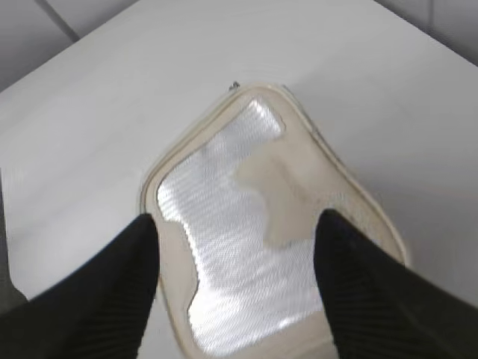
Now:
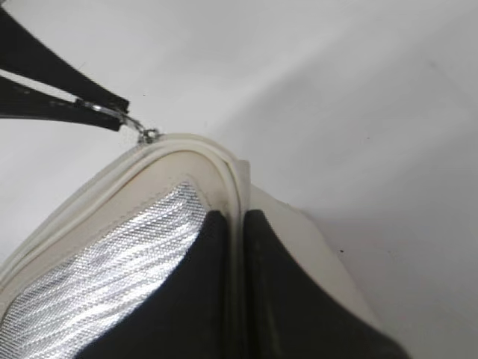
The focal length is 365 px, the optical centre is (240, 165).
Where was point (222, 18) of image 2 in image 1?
[236, 57]
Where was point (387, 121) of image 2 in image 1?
[341, 106]
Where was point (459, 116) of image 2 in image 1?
[380, 99]
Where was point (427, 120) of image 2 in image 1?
[363, 103]
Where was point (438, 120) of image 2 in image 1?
[368, 103]
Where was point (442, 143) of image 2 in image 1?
[371, 114]
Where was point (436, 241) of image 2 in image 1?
[370, 163]
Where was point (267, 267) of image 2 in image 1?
on the gripper
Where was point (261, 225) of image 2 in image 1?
on the gripper
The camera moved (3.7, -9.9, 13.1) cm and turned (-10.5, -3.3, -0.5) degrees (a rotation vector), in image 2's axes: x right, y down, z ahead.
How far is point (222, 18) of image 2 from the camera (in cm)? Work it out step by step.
In image 1: (236, 57)
Lens distortion: small
Without the rotation = (236, 57) rotated by (10.5, 3.3, 0.5) degrees = (259, -21)
Shift in y = -21 - 18 = -39 px
Pixels from centre = -21 - 165 = -186 px
Depth = (focal length * move down - pixels from centre * move ahead) / shift = (365 * (-9.9) - (-186) * 13.1) / (-39) = (-3613.5 - (-2436.6)) / (-39) = -1176.9 / (-39) = 30.2 cm
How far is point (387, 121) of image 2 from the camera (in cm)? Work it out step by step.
In image 1: (341, 106)
Lens distortion: small
Without the rotation = (341, 106) rotated by (10.5, 3.3, 0.5) degrees = (371, 34)
Shift in y = 34 - 121 = -87 px
Pixels from centre = 34 - 165 = -131 px
Depth = (focal length * move down - pixels from centre * move ahead) / shift = (365 * (-9.9) - (-131) * 13.1) / (-87) = (-3613.5 - (-1716.1)) / (-87) = -1897.4 / (-87) = 21.8 cm
